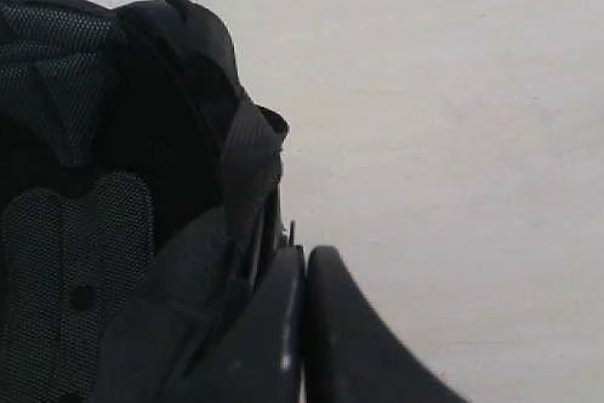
(1) In gripper-forward terms, how far away is the helmet near (69, 230) from the tips?
A. 0.171 m
B. 0.085 m
C. 0.691 m
D. 0.344 m
Solution: A. 0.171 m
(2) sideways move needed to align with the helmet near (69, 230)?
A. left 0.120 m
B. right 0.120 m
Solution: A. left 0.120 m
